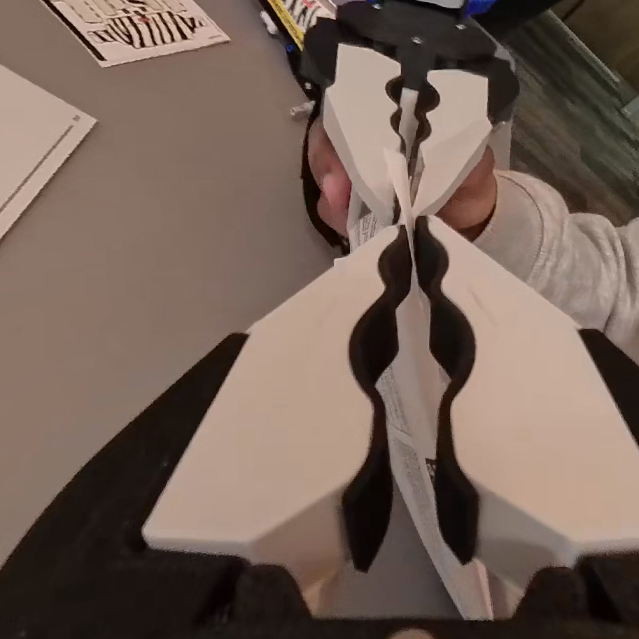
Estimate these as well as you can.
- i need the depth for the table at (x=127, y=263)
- 27.8 cm
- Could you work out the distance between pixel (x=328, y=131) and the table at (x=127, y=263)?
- 12.9 cm
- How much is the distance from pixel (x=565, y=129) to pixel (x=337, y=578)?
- 313.5 cm
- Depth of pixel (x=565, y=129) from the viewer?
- 283.1 cm
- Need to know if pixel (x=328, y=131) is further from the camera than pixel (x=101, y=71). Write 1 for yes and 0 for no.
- 0
